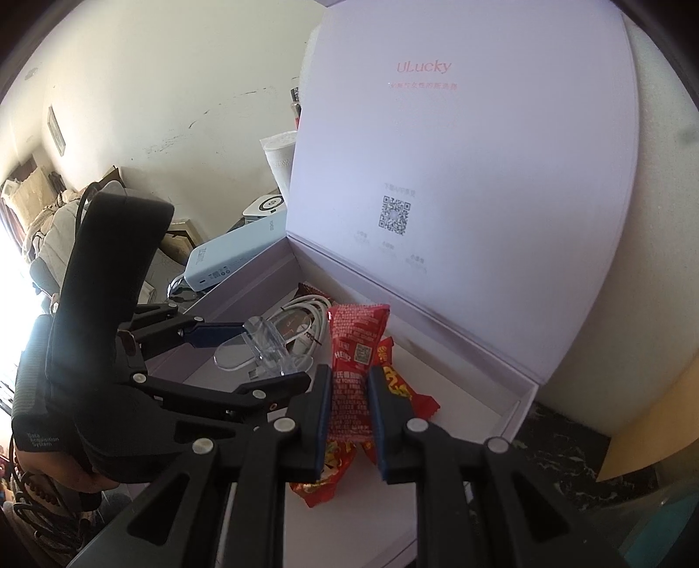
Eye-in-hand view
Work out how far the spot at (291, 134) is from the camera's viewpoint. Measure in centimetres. 23.1
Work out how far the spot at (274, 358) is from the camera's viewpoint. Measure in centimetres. 17.5
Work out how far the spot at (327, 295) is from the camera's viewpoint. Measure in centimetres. 23.5
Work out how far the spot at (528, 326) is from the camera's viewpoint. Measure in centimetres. 10.3
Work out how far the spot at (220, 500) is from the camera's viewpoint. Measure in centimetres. 5.6
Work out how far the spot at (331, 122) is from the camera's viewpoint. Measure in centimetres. 15.5
